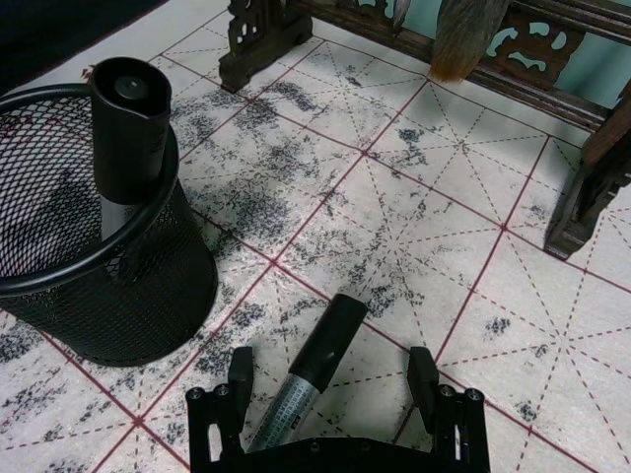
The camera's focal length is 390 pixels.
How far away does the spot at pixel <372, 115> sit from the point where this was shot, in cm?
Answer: 28.4 centimetres
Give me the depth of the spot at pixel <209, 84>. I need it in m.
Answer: 0.301 metres
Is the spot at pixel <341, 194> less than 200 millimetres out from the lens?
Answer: no
